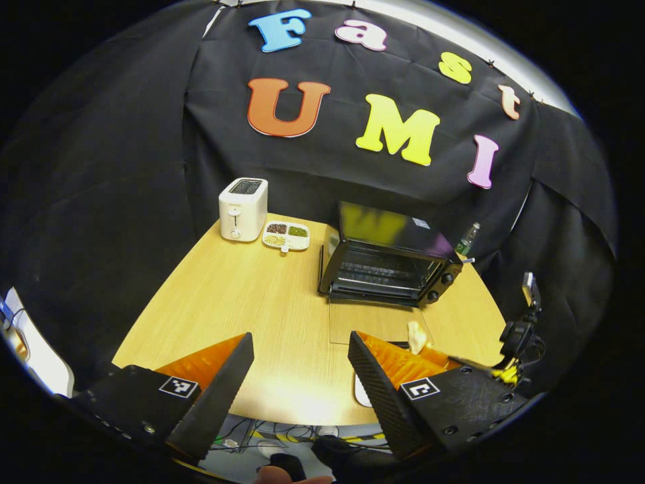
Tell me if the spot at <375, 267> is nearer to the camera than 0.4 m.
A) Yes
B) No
B
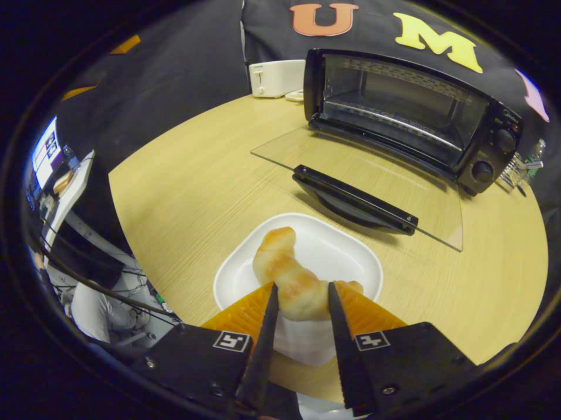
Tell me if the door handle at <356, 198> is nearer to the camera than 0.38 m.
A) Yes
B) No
A
